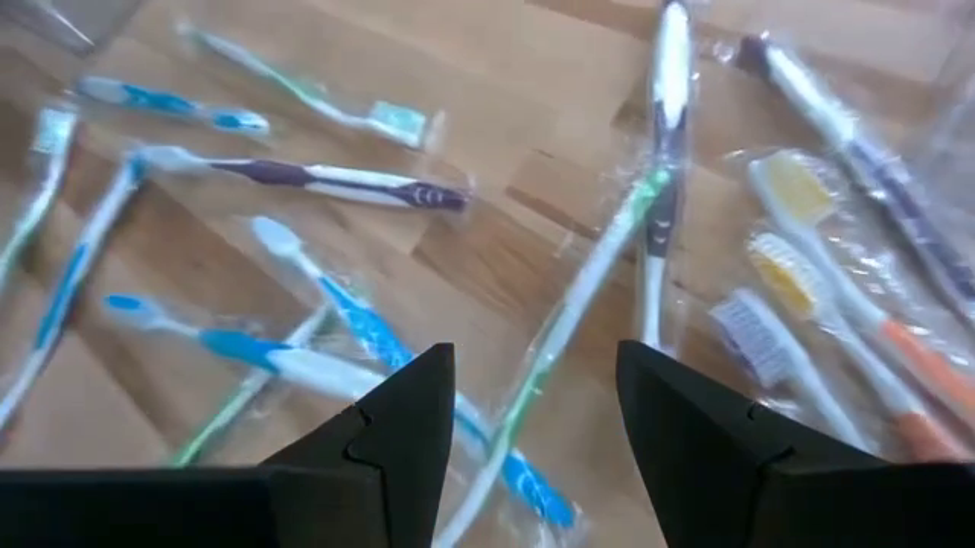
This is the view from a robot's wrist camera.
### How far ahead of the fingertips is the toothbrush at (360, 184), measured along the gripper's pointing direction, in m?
0.13 meters

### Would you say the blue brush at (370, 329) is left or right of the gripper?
left

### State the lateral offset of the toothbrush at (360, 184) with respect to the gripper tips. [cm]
left 7 centimeters

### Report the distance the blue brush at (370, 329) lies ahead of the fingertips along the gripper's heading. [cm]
9 centimeters

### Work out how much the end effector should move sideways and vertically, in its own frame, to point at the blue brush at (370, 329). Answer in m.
left 0.06 meters, then down 0.04 meters

